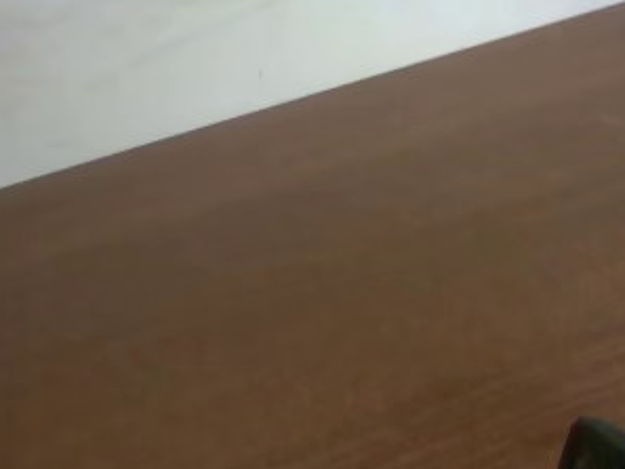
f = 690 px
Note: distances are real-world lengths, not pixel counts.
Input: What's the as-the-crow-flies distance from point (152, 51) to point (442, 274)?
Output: ~33.3 cm.
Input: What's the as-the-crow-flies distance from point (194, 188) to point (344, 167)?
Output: ~11.7 cm.
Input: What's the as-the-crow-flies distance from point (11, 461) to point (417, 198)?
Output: ~28.9 cm.
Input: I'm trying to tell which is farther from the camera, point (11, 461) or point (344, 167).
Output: Point (344, 167).
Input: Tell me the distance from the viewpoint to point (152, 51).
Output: ~57.7 cm.
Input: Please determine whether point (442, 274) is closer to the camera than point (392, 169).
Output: Yes.
